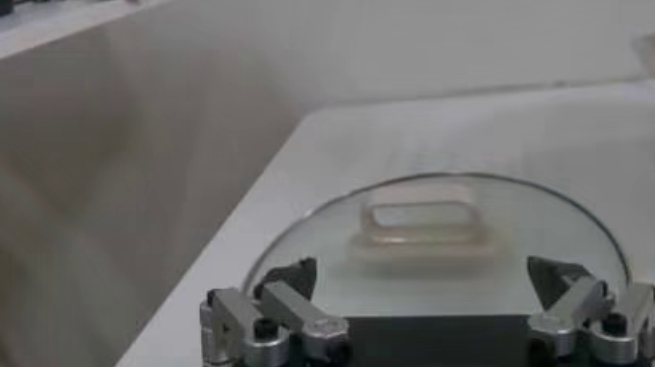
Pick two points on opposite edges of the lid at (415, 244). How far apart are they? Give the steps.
Actual size ~ 28.4 cm
Edge pixels: (272, 244), (617, 244)
Size in pixels = 617 - 272 = 345 px
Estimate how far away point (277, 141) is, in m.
0.822
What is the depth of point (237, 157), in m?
0.845
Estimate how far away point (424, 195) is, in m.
0.373
